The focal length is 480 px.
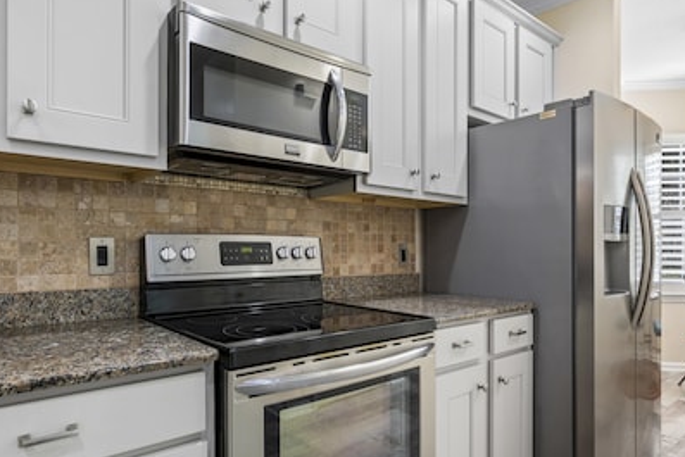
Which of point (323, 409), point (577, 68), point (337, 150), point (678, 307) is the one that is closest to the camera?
point (323, 409)

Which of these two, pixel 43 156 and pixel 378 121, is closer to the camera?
pixel 43 156

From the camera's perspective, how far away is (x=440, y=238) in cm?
264

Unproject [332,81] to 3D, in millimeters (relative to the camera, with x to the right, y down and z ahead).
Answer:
(-45, -513, 1713)

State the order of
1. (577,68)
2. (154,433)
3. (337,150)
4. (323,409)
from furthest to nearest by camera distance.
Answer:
(577,68) → (337,150) → (323,409) → (154,433)

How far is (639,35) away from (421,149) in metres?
2.60

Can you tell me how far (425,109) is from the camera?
2222mm

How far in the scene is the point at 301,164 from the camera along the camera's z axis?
166 cm

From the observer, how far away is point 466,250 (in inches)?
98.4

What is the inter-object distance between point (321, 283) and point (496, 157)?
1039mm

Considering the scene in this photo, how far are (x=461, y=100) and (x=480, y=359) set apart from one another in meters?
1.22

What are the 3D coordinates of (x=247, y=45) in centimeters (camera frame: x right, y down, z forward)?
(-30, -57, 149)

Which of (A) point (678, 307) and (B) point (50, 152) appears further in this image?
(A) point (678, 307)

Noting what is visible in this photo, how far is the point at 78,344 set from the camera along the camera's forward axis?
44.3 inches

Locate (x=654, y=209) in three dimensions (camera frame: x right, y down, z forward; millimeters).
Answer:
(1507, -88, 2529)

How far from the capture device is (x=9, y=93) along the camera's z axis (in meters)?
1.09

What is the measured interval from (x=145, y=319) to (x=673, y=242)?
4.95 m

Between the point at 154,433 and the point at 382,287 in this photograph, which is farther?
the point at 382,287

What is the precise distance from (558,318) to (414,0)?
4.96 ft

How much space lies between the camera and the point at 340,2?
1.85m

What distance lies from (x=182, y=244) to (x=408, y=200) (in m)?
1.12

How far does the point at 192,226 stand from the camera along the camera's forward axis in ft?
5.70

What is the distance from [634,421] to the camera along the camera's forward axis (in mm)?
2340
